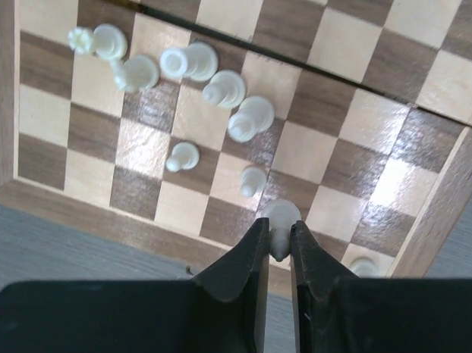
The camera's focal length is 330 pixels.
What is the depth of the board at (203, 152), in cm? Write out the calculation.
True size ≈ 26.9 cm
Endpoints: (14, 89), (447, 233)
Size in the image = √((447 − 14)² + (233 − 89)²) = 456 px
Distance from the camera = focal length × true size ÷ size in the image = 330 × 26.9 ÷ 456 = 19.5 cm
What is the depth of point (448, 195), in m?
0.189
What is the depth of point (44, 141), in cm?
19.9
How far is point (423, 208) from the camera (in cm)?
19.3
